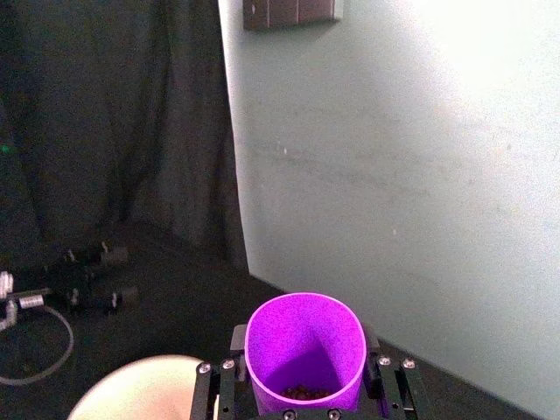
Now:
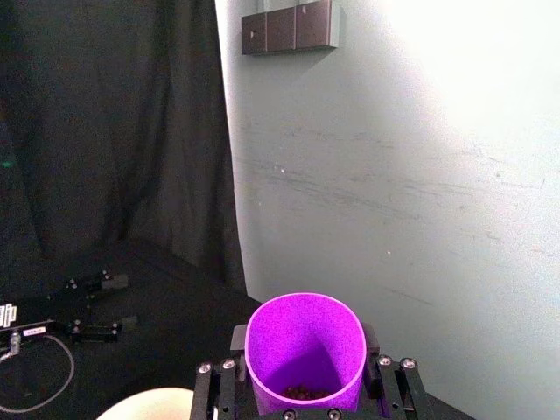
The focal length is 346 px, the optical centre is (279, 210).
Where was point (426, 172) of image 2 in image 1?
[433, 147]
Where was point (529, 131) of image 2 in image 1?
[542, 99]
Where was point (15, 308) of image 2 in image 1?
[10, 276]
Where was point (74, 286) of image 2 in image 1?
[72, 257]
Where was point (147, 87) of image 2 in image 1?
[147, 65]
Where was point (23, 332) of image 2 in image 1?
[19, 300]
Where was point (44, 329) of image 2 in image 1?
[41, 298]
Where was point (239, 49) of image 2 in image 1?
[240, 25]
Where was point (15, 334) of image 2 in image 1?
[11, 302]
